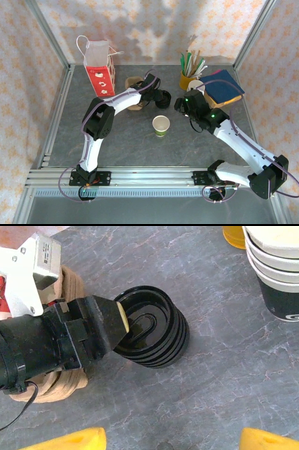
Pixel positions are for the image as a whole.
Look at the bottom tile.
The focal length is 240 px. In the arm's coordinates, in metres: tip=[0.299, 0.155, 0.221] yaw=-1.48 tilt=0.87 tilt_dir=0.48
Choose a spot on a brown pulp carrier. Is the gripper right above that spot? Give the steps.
Brown pulp carrier: pixel (54, 382)
Spot straight below the gripper: (247, 434)
Gap right in the image: about -0.226 m
Gap up in the image: about 0.064 m
Image right, in the arm's axes = (cos(yaw), sin(yaw)) = (cos(-1.48), sin(-1.48)) = (0.091, -0.996)
Image up, in the arm's axes = (-sin(yaw), cos(yaw)) = (0.996, 0.091)
Move = gap right * image right + gap up * image up = -0.226 * (0.091, -0.996) + 0.064 * (0.996, 0.091) = (0.043, 0.231) m
Target = tip + move = (0.299, 0.155) + (0.043, 0.231) = (0.342, 0.386) m
Distance to move = sqrt(0.043^2 + 0.231^2) = 0.235 m
Lined up (within 0.02 m)? 0.235 >= 0.02, so no
